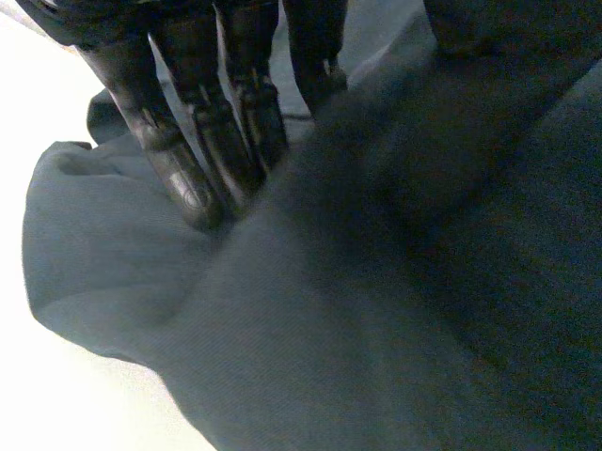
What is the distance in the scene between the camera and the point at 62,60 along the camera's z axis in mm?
434

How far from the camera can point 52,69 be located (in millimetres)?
413

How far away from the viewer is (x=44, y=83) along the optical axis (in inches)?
15.55

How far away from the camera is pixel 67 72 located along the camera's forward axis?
422 millimetres

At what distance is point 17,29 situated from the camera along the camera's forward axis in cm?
43.0

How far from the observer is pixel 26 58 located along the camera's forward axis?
40.8 centimetres
